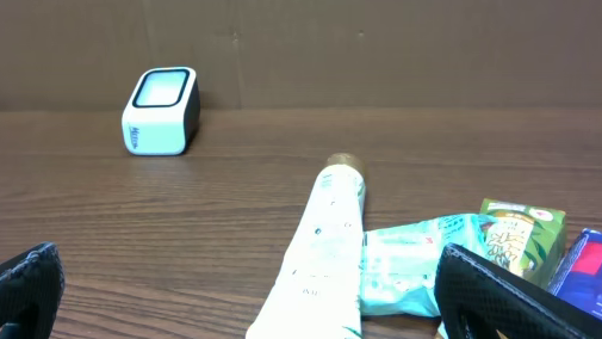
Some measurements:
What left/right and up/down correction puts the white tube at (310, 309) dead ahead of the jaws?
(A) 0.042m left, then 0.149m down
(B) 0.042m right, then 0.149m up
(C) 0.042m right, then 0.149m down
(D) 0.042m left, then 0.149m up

C

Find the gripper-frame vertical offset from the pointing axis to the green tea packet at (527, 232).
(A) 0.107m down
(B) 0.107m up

A

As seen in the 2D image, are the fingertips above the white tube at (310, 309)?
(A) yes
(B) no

A

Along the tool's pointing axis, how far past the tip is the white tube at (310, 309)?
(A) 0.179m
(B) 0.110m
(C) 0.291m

B

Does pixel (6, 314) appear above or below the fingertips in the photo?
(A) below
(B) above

A

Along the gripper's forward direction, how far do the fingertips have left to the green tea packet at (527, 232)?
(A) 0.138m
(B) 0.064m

A

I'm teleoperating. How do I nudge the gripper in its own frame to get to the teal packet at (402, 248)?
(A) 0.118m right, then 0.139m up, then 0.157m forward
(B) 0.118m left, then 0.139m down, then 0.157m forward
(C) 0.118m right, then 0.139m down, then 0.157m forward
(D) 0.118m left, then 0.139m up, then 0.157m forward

C

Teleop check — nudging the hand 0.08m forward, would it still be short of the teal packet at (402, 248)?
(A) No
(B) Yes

B

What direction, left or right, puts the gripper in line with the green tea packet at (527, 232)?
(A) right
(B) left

A

